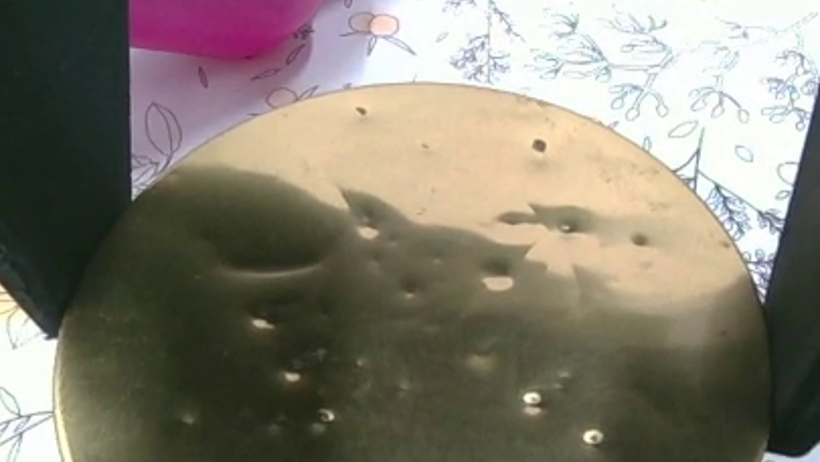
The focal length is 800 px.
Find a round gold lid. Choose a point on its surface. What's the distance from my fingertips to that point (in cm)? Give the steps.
Where the fingertips would meet: pixel (422, 446), depth ≈ 14.9 cm
Round gold lid: pixel (405, 424), depth ≈ 8.2 cm
Ahead = object depth - fingertip depth = 8.2 - 14.9 = -6.7 cm
Right of the fingertips ≈ -0.1 cm
Down from the fingertips ≈ -1.0 cm
Straight-line distance = sqrt(ahead^2 + right^2 + down^2) = sqrt((-6.7)^2 + (-0.1)^2 + (-1.0)^2) = 6.8 cm
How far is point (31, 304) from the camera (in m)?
0.092
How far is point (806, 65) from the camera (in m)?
0.236
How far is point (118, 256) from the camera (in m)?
0.095
